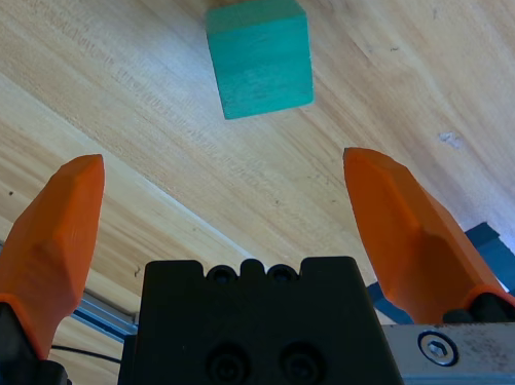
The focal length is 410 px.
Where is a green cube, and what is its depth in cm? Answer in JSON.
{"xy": [258, 38], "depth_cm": 16.1}
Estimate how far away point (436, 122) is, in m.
0.228
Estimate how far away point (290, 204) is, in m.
0.261
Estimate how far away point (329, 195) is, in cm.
25.6
